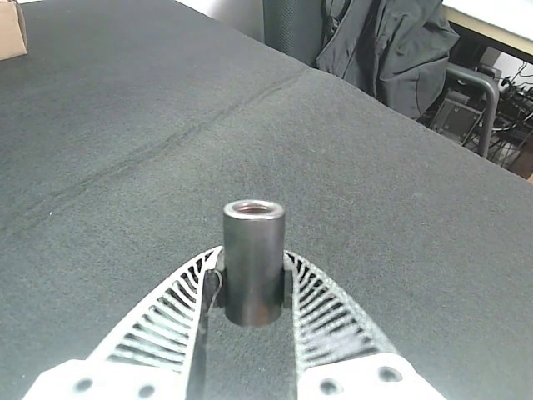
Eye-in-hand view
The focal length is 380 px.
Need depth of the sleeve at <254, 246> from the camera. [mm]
115 mm
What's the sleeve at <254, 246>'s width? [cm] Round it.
2 cm
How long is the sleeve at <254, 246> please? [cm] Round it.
4 cm
